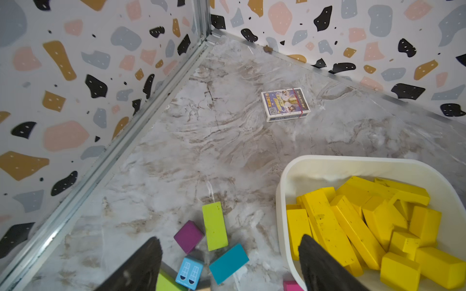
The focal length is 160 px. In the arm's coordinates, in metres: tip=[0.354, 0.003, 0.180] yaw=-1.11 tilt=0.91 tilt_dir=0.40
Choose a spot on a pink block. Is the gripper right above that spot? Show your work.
Pink block: at (190, 234)
Where the gripper would land: (222, 237)
Error right in the picture ≈ -0.044 m
Error up in the picture ≈ 0.003 m
Picture right, in the arm's axes = (cos(yaw), sin(yaw)) = (cos(-1.11), sin(-1.11)) = (0.445, -0.896)
Picture up, in the arm's axes = (-sin(yaw), cos(yaw)) = (0.896, 0.445)
Move = error right × picture right + error up × picture up = -0.044 × (0.445, -0.896) + 0.003 × (0.896, 0.445) = (-0.017, 0.041) m
Goal = tip + move = (0.354, 0.003) + (-0.017, 0.041) = (0.337, 0.044) m
Distance to move = √((-0.017)² + 0.041²) = 0.044 m
Lined up (within 0.02 m)? 0.044 ≥ 0.02, so no
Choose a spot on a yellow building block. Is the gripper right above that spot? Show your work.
Yellow building block: at (364, 241)
Where the gripper would land: (222, 237)
Error right in the picture ≈ 0.183 m
Error up in the picture ≈ -0.005 m
Picture right, in the arm's axes = (cos(yaw), sin(yaw)) = (cos(-1.11), sin(-1.11)) = (0.445, -0.896)
Picture up, in the arm's axes = (-sin(yaw), cos(yaw)) = (0.896, 0.445)
Move = error right × picture right + error up × picture up = 0.183 × (0.445, -0.896) + (-0.005) × (0.896, 0.445) = (0.077, -0.166) m
Goal = tip + move = (0.354, 0.003) + (0.077, -0.166) = (0.431, -0.163) m
Distance to move = √(0.077² + (-0.166)²) = 0.183 m
Lined up (within 0.02 m)? 0.183 ≥ 0.02, so no
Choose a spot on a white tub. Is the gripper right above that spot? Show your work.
White tub: at (309, 173)
Where the gripper would land: (222, 237)
Error right in the picture ≈ 0.142 m
Error up in the picture ≈ 0.089 m
Picture right, in the arm's axes = (cos(yaw), sin(yaw)) = (cos(-1.11), sin(-1.11)) = (0.445, -0.896)
Picture up, in the arm's axes = (-sin(yaw), cos(yaw)) = (0.896, 0.445)
Move = error right × picture right + error up × picture up = 0.142 × (0.445, -0.896) + 0.089 × (0.896, 0.445) = (0.143, -0.088) m
Goal = tip + move = (0.354, 0.003) + (0.143, -0.088) = (0.497, -0.085) m
Distance to move = √(0.143² + (-0.088)²) = 0.168 m
Lined up (within 0.02 m)? 0.168 ≥ 0.02, so no
